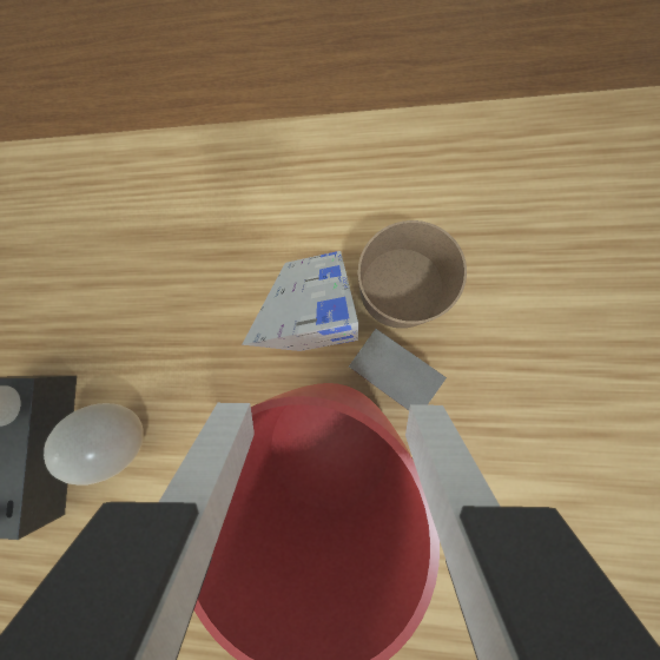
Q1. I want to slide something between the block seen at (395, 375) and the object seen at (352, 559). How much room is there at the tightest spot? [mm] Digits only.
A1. 10

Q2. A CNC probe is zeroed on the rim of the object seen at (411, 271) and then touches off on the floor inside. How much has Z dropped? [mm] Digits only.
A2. 41

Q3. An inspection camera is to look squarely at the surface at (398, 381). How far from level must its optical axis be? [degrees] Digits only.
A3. 90

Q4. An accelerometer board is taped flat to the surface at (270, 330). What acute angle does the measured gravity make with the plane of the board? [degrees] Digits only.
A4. 34

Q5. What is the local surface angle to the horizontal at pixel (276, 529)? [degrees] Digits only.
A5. 87

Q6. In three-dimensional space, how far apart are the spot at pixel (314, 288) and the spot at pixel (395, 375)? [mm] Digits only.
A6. 82

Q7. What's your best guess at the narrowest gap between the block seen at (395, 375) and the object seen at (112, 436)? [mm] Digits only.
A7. 170

